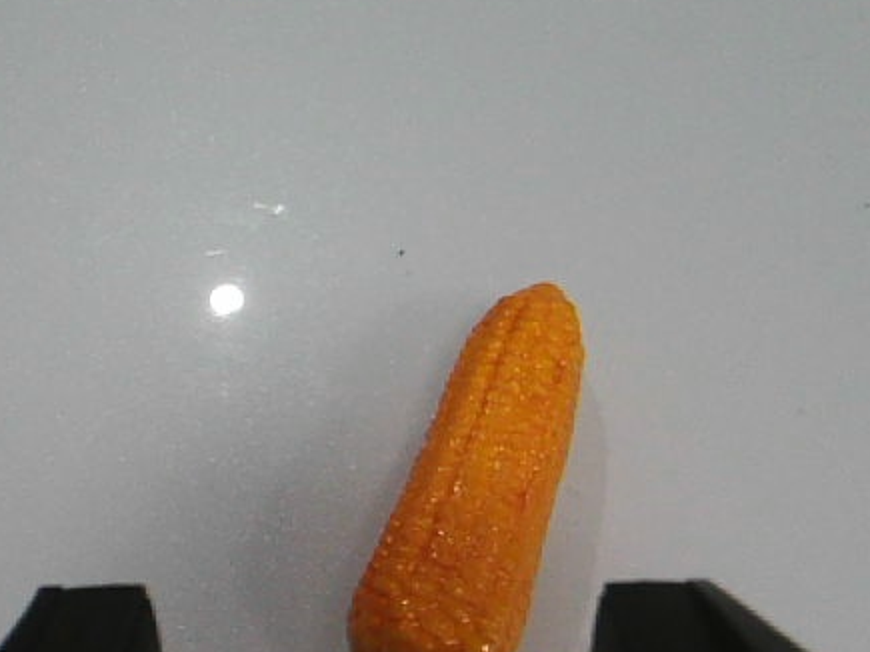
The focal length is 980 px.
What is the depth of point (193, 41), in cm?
40.2
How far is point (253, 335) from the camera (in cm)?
34.5
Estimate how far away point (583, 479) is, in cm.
31.5
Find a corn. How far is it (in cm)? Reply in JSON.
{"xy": [445, 593], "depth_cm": 25.8}
